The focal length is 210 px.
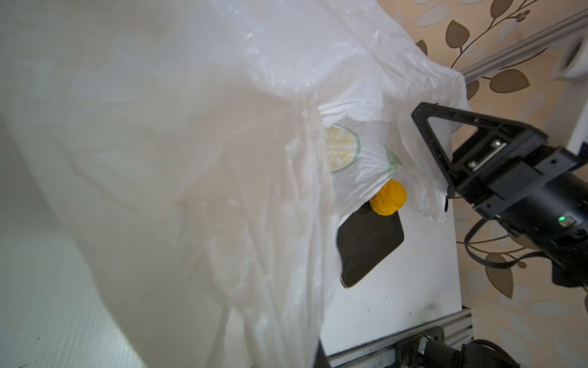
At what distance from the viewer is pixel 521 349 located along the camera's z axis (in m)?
0.529

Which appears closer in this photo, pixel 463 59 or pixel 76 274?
pixel 76 274

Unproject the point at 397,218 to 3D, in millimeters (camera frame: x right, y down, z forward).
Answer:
(236, 74, 459)

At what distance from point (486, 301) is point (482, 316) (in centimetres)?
4.2

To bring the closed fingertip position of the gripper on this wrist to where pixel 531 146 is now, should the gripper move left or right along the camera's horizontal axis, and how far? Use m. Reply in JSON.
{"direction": "right", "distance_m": 0.196}

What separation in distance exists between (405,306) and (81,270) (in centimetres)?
53.0

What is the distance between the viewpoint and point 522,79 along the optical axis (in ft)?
2.000

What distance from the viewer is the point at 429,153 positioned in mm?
228

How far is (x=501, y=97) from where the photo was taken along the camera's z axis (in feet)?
2.101

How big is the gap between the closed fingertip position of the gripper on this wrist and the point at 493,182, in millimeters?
200

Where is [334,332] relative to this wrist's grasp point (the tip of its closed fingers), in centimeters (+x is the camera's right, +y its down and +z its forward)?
(6.5, 17.1, 22.9)

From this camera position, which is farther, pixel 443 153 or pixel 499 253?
pixel 499 253

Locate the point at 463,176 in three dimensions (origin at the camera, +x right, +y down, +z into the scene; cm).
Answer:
(16.8, -0.6, 20.1)

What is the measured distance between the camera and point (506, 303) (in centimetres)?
56.4

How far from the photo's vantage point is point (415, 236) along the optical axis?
1.628 ft

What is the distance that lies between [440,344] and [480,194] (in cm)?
39.5

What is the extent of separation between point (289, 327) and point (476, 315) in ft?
2.315

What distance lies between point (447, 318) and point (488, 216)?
0.515m

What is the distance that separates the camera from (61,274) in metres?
0.173

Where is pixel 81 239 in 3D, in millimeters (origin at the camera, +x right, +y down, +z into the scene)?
(-191, 48, 185)

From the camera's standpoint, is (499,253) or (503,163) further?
(499,253)

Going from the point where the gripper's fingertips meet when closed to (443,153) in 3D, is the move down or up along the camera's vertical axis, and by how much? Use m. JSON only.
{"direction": "up", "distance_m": 0.078}

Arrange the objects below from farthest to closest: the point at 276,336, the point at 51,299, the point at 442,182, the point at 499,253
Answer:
the point at 499,253
the point at 442,182
the point at 51,299
the point at 276,336

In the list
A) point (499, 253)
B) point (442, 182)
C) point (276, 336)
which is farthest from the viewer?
point (499, 253)

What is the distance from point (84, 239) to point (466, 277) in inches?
35.21

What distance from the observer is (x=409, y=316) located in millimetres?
440

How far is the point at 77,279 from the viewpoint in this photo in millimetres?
178
